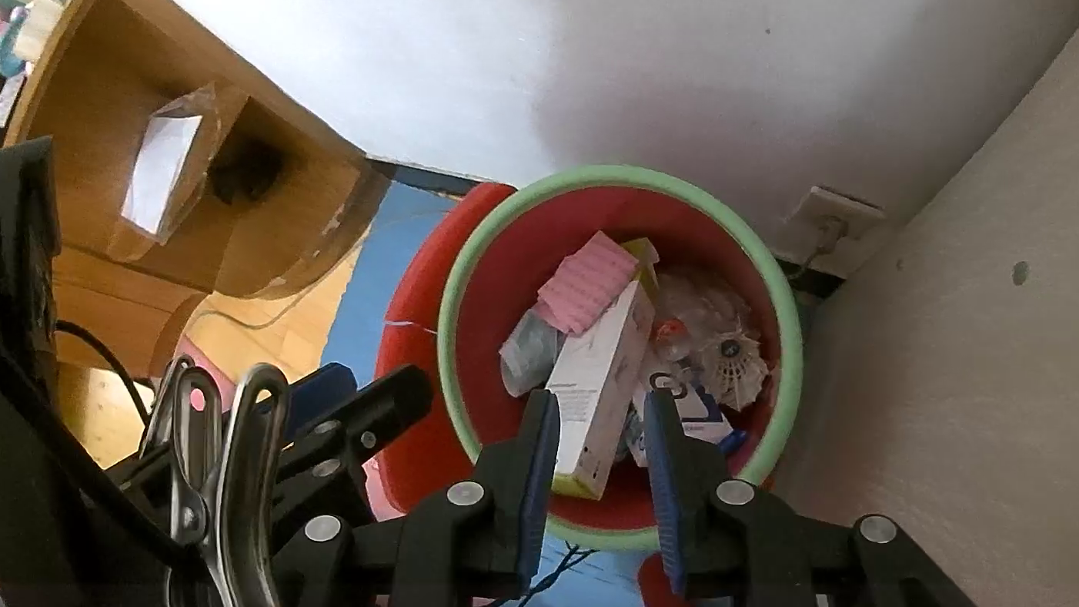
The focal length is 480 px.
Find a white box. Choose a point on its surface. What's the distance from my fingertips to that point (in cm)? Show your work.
Where the fingertips would meet: at (608, 411), depth ~ 12.9 cm
White box: at (592, 377), depth ~ 32.1 cm
Forward = object depth - fingertip depth = 32.1 - 12.9 = 19.2 cm
Right of the fingertips ~ -0.9 cm
Down from the fingertips ~ 3.0 cm
Total distance = sqrt(forward**2 + right**2 + down**2) = sqrt(19.2**2 + (-0.9)**2 + 3.0**2) = 19.5 cm
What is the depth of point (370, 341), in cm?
88.5
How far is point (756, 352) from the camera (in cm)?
37.1
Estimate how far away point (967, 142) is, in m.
0.26
